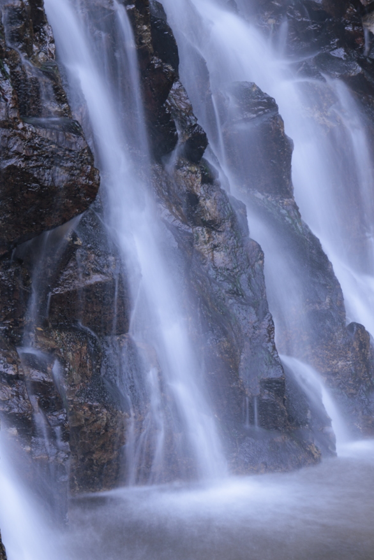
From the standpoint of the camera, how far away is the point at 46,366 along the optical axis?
674cm

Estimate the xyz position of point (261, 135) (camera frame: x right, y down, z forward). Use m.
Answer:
(1.19, -2.31, 11.01)

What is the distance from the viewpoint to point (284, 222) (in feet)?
35.5

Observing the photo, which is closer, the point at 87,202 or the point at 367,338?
the point at 87,202

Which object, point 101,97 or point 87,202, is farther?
point 101,97

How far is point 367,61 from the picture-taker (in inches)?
534

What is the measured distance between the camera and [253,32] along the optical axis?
1433 cm

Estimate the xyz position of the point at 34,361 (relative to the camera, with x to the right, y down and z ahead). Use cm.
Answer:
(-145, 78, 669)

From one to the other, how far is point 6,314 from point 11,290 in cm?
24

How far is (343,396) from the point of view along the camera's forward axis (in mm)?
9513

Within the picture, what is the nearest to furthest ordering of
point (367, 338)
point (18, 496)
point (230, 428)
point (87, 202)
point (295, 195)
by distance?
1. point (18, 496)
2. point (87, 202)
3. point (230, 428)
4. point (367, 338)
5. point (295, 195)

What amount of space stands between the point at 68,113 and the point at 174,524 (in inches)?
160

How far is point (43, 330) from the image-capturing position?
705cm

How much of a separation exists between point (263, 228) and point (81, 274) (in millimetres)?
4061

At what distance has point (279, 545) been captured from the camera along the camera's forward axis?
5569 mm

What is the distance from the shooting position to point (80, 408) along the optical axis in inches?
278

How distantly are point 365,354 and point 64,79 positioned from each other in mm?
5493

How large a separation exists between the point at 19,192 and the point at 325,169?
7.86 meters

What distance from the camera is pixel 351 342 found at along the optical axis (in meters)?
9.67

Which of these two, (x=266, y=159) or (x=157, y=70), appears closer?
(x=157, y=70)

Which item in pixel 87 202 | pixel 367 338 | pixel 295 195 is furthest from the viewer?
pixel 295 195

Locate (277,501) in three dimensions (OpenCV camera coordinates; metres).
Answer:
(0.90, 2.18, 6.78)

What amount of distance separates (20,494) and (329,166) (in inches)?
363
